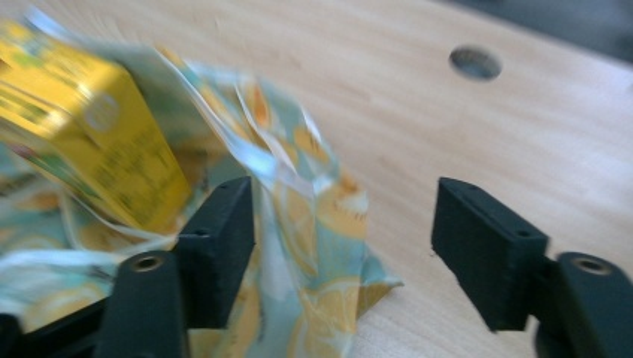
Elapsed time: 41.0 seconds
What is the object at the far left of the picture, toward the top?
It is a yellow box-shaped carton.

Is point (176,93) nearer than 10 inches to the camera or not?
yes

Which one is farther, camera-wise: point (396,209) or the carton at (97,140)?
point (396,209)

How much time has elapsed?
41.0 seconds have elapsed.

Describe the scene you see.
A light wooden surface holds a yellow carton resting in or on a crinkled blue-green bag with an orange and yellow fruit-like pattern. A small round, dark and silvery spot is visible on the surface toward the upper right. The two black fingers of your gripper reach in from the bottom of the view.

